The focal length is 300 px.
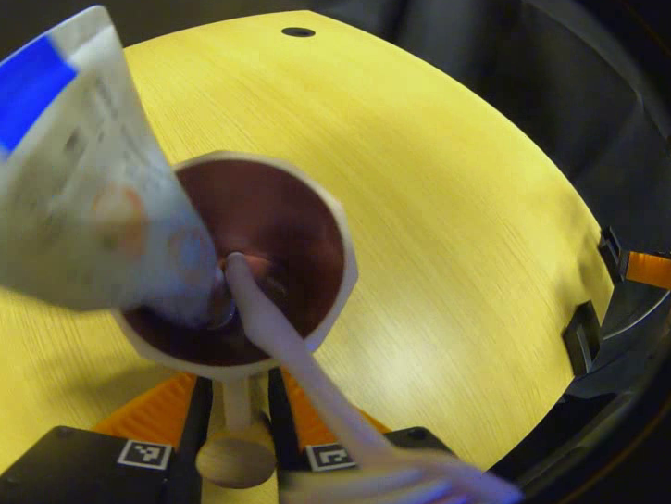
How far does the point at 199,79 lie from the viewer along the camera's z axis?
0.252m

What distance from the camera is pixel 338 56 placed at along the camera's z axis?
0.315m

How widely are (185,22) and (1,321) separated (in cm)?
50.9

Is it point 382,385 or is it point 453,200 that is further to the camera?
point 453,200

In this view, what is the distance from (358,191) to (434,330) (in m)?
0.130

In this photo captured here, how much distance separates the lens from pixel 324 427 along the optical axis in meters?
0.085

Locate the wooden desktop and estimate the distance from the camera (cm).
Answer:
(439, 177), 25.6 cm

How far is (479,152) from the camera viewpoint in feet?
0.949

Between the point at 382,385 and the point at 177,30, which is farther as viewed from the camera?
the point at 177,30

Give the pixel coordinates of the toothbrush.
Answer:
(300,362)

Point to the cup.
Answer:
(244, 362)

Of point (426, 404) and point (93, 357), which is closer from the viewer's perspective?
point (93, 357)

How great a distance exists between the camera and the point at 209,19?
0.302 meters

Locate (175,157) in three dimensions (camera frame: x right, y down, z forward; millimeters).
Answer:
(-127, -91, 206)

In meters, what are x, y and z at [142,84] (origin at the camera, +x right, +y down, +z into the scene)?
(-0.202, -0.222, 0.235)

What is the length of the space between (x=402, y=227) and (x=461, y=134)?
172 mm

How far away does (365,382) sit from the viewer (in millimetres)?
176

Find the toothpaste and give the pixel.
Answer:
(50, 177)

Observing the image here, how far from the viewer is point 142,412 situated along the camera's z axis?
0.074 meters

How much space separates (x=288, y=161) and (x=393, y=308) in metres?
0.150

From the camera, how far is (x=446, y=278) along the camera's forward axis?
0.218 m
